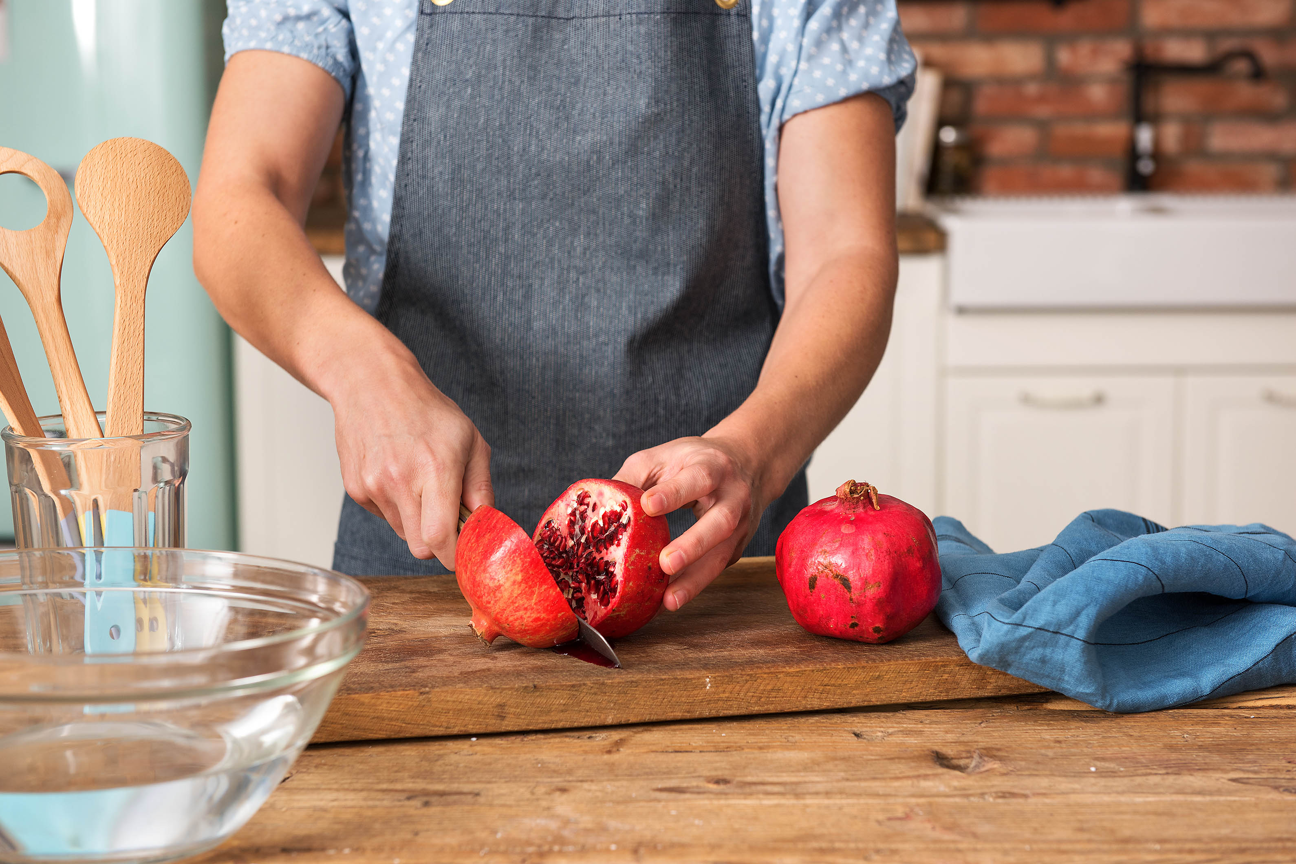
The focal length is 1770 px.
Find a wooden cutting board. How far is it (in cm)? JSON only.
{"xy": [652, 677], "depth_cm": 89.8}
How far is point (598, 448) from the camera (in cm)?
129.2
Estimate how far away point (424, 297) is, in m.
1.292
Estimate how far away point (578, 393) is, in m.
1.281
